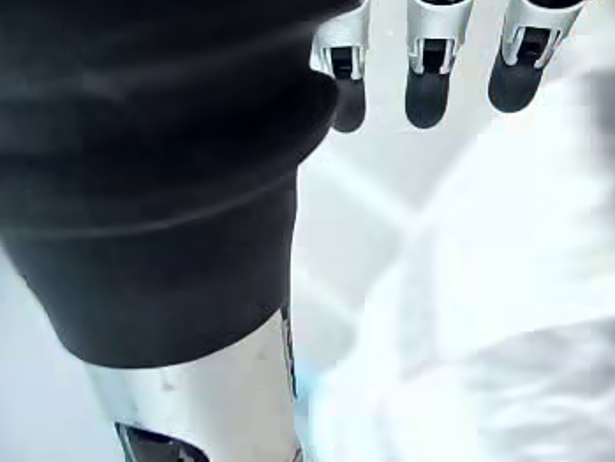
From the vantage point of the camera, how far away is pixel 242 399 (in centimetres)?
8.1

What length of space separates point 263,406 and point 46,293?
35 mm

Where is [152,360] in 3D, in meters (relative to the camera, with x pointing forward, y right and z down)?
(0.074, -0.021, 0.018)

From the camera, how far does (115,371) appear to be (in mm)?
76

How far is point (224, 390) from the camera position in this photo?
79mm

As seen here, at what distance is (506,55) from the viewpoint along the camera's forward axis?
0.521 feet

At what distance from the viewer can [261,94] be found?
0.06 m

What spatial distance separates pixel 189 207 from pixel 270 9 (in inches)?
0.89

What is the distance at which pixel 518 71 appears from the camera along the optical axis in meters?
0.16

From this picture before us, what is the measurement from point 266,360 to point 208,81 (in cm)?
4.4

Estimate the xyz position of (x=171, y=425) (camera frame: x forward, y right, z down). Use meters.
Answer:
(0.080, -0.020, 0.029)

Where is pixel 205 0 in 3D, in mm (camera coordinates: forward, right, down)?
(51, -9, -21)

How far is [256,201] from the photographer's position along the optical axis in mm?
68

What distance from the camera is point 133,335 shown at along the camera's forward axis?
7.1 cm

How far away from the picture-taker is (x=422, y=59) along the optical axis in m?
0.18

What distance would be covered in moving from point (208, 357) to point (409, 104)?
146mm
